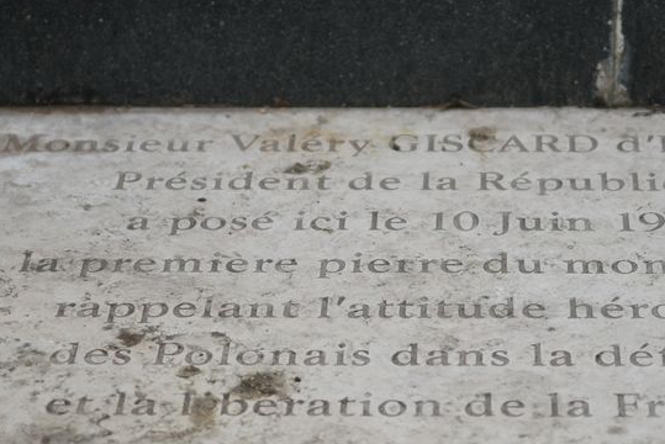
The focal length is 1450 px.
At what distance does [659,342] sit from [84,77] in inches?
65.2

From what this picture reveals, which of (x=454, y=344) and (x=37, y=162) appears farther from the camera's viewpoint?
(x=37, y=162)

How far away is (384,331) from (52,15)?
1.32 m

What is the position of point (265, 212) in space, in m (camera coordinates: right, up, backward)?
(-0.15, 0.02, -3.24)

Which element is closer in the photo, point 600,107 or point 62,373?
point 62,373

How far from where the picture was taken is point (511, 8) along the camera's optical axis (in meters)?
3.58

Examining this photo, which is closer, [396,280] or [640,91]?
[396,280]

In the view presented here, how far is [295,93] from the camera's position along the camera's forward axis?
3.70 meters

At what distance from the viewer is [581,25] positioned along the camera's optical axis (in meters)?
3.58

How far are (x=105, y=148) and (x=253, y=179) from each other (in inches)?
15.4

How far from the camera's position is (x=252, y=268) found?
10.1ft

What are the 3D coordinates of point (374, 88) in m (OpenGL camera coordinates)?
(0.11, 0.34, -3.68)

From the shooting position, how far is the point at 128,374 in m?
2.83

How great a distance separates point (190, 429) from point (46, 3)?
1.40 m

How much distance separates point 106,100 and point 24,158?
33 cm

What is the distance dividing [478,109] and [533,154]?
0.28 meters

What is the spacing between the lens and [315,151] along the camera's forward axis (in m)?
3.45

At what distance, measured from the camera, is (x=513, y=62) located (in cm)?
363

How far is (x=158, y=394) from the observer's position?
2.78 m

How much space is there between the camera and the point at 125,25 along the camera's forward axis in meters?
3.66

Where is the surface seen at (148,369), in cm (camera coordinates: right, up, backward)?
(-36, -29, -284)
